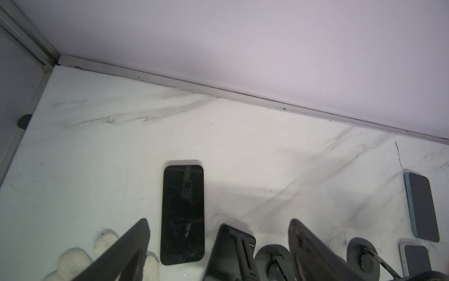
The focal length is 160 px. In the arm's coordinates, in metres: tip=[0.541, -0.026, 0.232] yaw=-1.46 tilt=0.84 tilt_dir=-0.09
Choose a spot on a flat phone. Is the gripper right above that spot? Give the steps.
Flat phone: pixel (182, 215)
Going straight down, the gripper lands at: (196, 209)
Gap right in the picture ~ -0.024 m
Gap up in the picture ~ -0.007 m
Picture right, in the arm's axes = (cos(yaw), sin(yaw)) = (cos(-1.46), sin(-1.46)) = (0.111, -0.994)
Picture up, in the arm's axes = (-sin(yaw), cos(yaw)) = (0.994, 0.111)
Move = gap right * picture right + gap up * picture up = -0.024 * (0.111, -0.994) + (-0.007) * (0.994, 0.111) = (-0.010, 0.023) m
Goal = tip + move = (0.541, -0.026) + (-0.010, 0.023) = (0.531, -0.003) m
Distance to move = sqrt((-0.010)**2 + 0.023**2) = 0.025 m
Lined up (within 0.02 m)? 0.025 >= 0.02, so no
